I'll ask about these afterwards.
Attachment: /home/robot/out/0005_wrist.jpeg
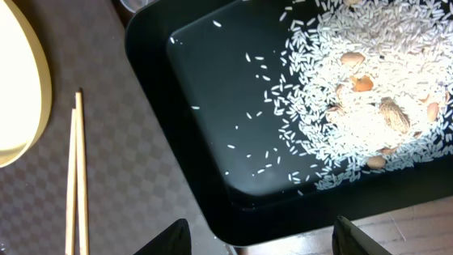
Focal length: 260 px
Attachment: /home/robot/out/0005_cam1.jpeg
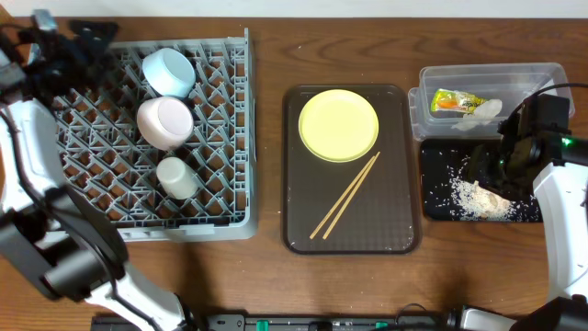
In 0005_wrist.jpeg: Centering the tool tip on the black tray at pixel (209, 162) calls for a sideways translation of 42mm to the left.
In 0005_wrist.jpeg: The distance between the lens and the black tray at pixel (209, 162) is 232mm.
